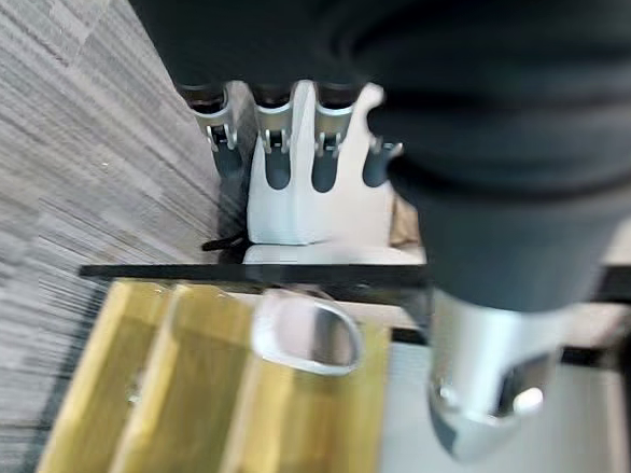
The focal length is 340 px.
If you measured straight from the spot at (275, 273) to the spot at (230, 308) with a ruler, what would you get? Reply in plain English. The vector from the spot at (275, 273) to the spot at (230, 308) has a length of 222 mm.
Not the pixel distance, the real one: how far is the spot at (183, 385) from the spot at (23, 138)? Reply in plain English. A straight line from the spot at (183, 385) to the spot at (23, 138) would be 500 mm long.
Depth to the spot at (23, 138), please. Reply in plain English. The distance from the camera to the spot at (23, 138) is 588 mm.
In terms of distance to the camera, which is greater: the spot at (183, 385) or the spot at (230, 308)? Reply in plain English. Depth comparison of the spot at (183, 385) and the spot at (230, 308): the farther is the spot at (230, 308).
